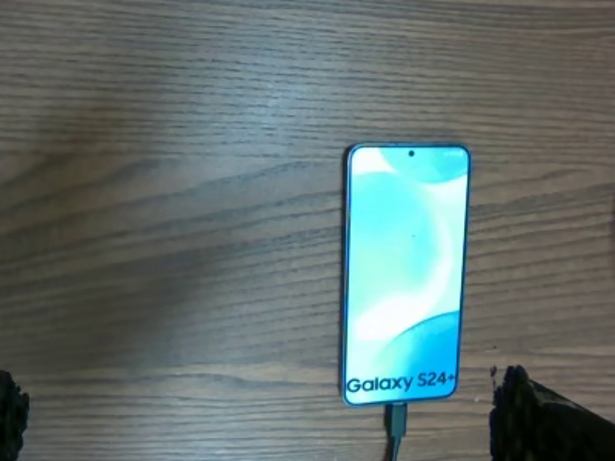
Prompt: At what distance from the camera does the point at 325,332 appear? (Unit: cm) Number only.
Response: 30.4

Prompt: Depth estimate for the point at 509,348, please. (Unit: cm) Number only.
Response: 34.0

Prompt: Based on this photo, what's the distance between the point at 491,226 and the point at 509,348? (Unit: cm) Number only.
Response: 8.4

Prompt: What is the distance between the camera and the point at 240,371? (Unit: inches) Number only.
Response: 11.6

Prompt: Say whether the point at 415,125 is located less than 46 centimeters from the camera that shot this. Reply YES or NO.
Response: YES.

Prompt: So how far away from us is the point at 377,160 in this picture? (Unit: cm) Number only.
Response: 28.7

